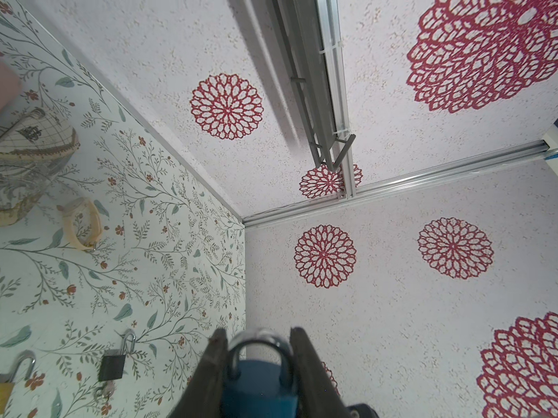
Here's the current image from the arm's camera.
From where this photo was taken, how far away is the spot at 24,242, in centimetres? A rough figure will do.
Approximately 26 centimetres.

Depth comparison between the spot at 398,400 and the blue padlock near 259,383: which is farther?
The spot at 398,400.

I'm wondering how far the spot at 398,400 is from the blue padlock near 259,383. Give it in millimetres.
Approximately 729 millimetres.

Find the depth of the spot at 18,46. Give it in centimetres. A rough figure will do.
Approximately 29 centimetres.

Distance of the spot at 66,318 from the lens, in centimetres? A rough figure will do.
Approximately 28 centimetres.

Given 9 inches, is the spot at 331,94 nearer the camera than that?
No.

